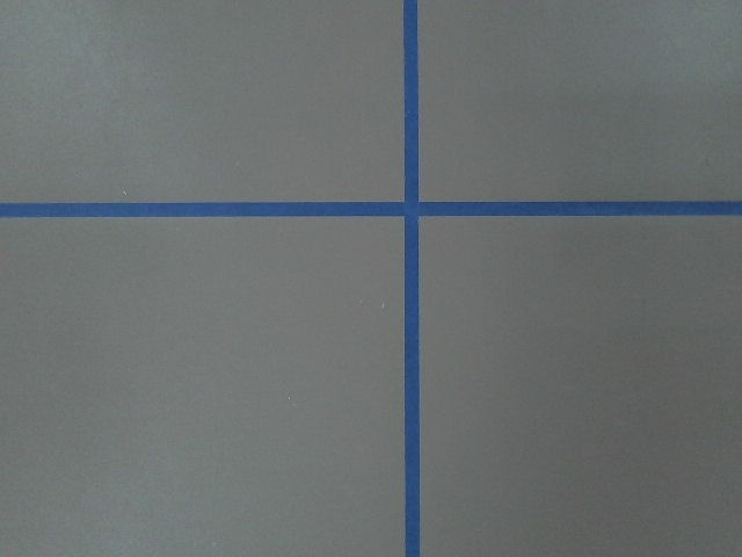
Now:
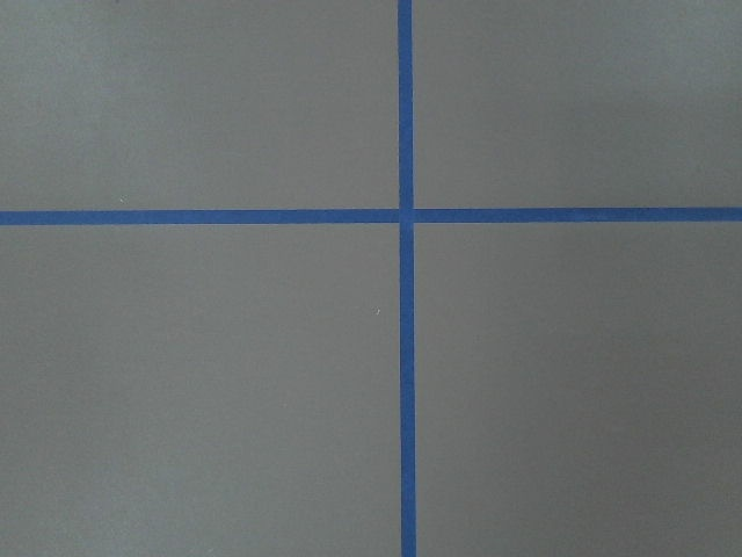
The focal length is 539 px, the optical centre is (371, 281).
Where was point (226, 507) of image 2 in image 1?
[229, 501]
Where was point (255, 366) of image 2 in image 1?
[259, 359]
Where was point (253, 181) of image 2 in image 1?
[257, 174]
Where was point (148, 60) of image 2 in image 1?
[152, 51]
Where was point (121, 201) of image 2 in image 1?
[124, 193]
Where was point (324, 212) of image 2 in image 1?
[328, 205]
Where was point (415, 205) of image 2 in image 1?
[420, 199]
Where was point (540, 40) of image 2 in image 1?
[548, 31]
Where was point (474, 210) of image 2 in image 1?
[480, 203]
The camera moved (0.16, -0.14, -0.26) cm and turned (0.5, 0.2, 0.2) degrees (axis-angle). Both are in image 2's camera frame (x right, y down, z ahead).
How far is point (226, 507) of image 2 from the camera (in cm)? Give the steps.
Same point in image 1: (229, 501)
Lens distortion: small
Without the rotation = (229, 501) rotated by (-0.5, -0.2, -0.2) degrees = (227, 507)
Disparity in x = 227 - 226 = 1 px, too small to triangulate
Depth by eye ≈ 37.0 cm
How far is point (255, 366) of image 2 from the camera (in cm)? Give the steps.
Same point in image 1: (259, 359)
Lens distortion: small
Without the rotation = (259, 359) rotated by (-0.5, -0.2, -0.2) degrees = (257, 364)
Disparity in x = 257 - 255 = 2 px, too small to triangulate
Depth by eye ≈ 37.4 cm
